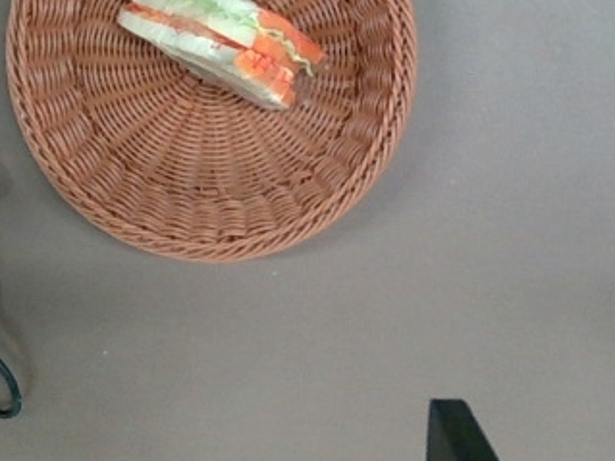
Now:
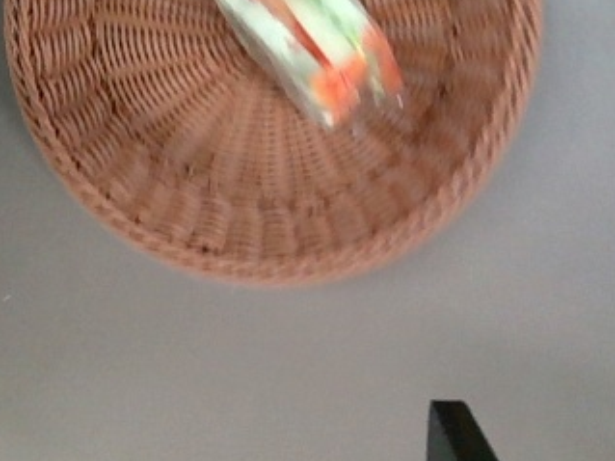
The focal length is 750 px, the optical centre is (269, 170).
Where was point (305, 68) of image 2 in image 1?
[228, 56]
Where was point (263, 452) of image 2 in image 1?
[356, 400]
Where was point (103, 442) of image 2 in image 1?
[226, 445]
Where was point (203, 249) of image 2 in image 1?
[231, 238]
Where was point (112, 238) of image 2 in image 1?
[166, 269]
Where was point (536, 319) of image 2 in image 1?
[521, 195]
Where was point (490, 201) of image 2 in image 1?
[439, 117]
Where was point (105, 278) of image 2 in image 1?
[173, 304]
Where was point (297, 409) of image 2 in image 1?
[368, 351]
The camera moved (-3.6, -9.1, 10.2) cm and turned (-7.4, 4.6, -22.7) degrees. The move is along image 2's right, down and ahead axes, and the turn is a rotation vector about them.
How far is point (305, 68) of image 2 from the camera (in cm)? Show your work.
In image 1: (228, 56)
Lens distortion: small
Without the rotation = (228, 56) rotated by (7.4, -4.6, 22.7) degrees = (235, -63)
Shift in y = -63 - 68 = -131 px
Pixels from centre = -63 - 170 = -233 px
Depth = (focal length · move down - pixels from centre · move ahead) / shift = (750 · (-9.1) - (-233) · 10.2) / (-131) = (-6825 - (-2376.6)) / (-131) = -4448.4 / (-131) = 34.0 cm
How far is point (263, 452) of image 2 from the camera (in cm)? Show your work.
In image 1: (356, 400)
Lens distortion: small
Without the rotation = (356, 400) rotated by (7.4, -4.6, 22.7) degrees = (222, 303)
Shift in y = 303 - 452 = -149 px
Pixels from centre = 303 - 170 = 133 px
Depth = (focal length · move down - pixels from centre · move ahead) / shift = (750 · (-9.1) - 133 · 10.2) / (-149) = (-6825 - 1356.6) / (-149) = -8181.6 / (-149) = 54.9 cm
